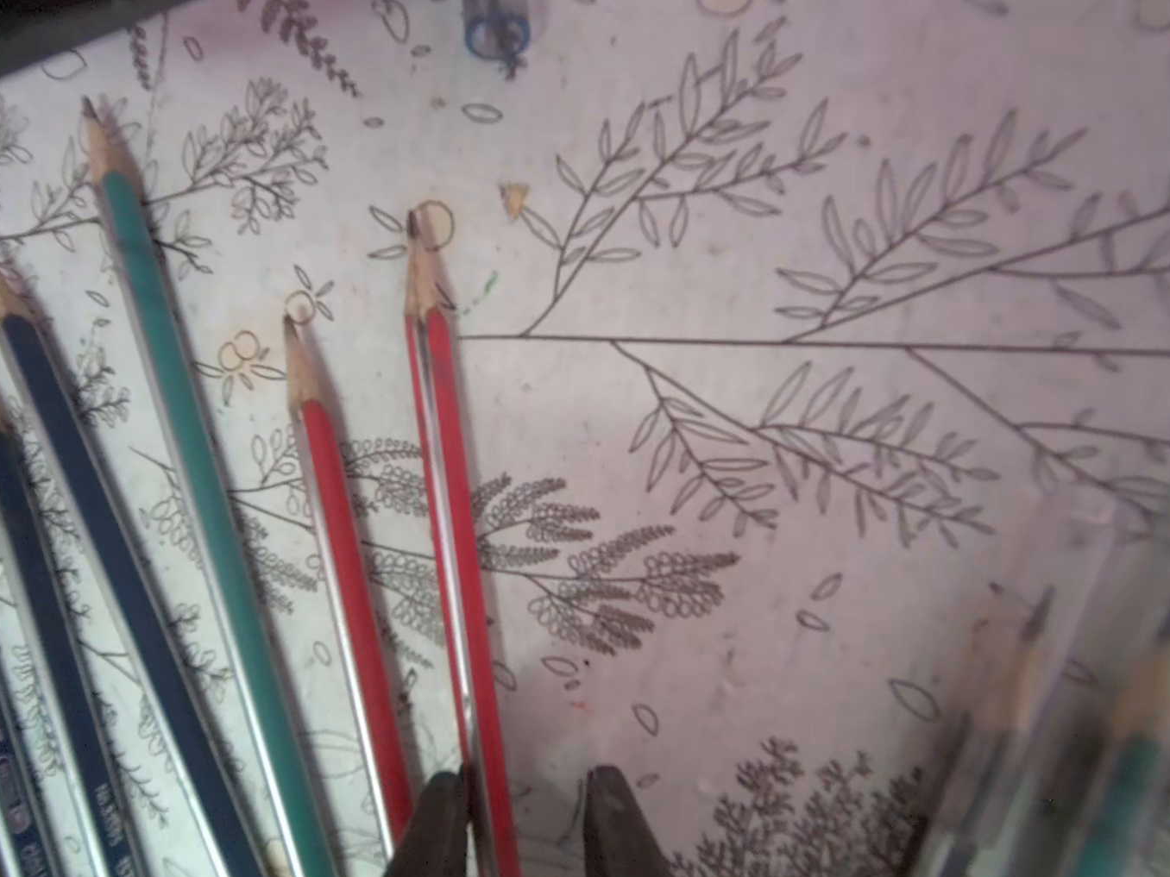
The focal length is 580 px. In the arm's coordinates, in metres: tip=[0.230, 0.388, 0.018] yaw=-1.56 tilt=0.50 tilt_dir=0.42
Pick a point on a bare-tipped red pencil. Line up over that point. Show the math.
Bare-tipped red pencil: pixel (425, 322)
Where the gripper would land: (533, 793)
Error right in the picture ~ -0.019 m
Error up in the picture ~ 0.075 m
Picture right, in the arm's axes = (cos(yaw), sin(yaw)) = (cos(-1.56), sin(-1.56)) = (0.011, -1.000)
Picture up, in the arm's axes = (-sin(yaw), cos(yaw)) = (1.000, 0.011)
Move = error right * picture right + error up * picture up = -0.019 * (0.011, -1.000) + 0.075 * (1.000, 0.011) = (0.075, 0.020) m
New position = tip + move = (0.230, 0.388) + (0.075, 0.020) = (0.305, 0.408) m
Length of the move = sqrt(0.075**2 + 0.020**2) = 0.078 m
Lined up before the move (within 0.02 m)? 0.078 >= 0.02, so no
